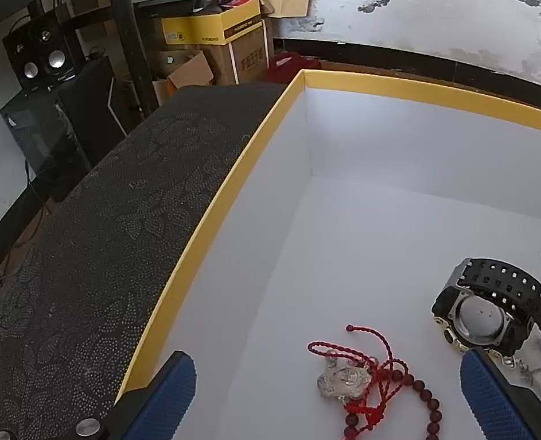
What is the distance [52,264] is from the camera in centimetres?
29.8

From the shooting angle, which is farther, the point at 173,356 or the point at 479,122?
the point at 479,122

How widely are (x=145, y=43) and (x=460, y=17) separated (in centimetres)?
124.0

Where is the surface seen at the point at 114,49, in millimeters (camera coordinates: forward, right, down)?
(885, -476, -506)

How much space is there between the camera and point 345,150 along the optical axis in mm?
281

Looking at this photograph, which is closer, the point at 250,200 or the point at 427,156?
the point at 250,200

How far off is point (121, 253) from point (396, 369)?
242 millimetres

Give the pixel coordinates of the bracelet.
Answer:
(401, 429)

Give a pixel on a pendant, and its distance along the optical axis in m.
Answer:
(343, 380), 0.188 m

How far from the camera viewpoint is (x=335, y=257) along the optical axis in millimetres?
255

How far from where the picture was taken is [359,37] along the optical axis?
137.6cm

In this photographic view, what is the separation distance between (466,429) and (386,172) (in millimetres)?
208

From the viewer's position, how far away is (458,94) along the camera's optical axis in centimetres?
20.8

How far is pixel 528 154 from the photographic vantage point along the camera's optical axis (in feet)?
0.694

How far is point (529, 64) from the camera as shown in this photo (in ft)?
3.532

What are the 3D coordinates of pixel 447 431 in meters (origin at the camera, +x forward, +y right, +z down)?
(0.159, 0.101, 0.124)

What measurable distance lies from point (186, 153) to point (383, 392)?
305 mm

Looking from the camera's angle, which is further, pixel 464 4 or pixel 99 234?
pixel 464 4

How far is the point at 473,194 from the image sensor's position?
26.2cm
